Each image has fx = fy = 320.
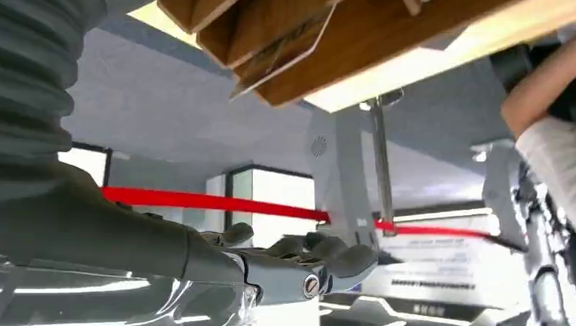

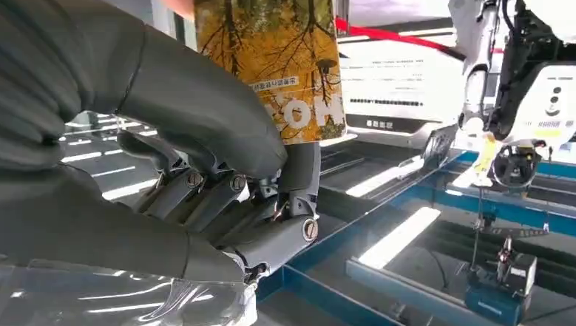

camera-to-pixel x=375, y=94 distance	25.7 feet
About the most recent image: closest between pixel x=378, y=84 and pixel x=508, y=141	pixel x=508, y=141
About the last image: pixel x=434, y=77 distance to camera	22.5 feet
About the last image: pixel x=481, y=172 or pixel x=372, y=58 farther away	pixel x=372, y=58
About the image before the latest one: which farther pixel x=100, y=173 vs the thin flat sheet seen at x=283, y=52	pixel x=100, y=173
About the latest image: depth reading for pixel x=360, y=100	26.7 feet
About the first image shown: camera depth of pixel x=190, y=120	7.9 feet
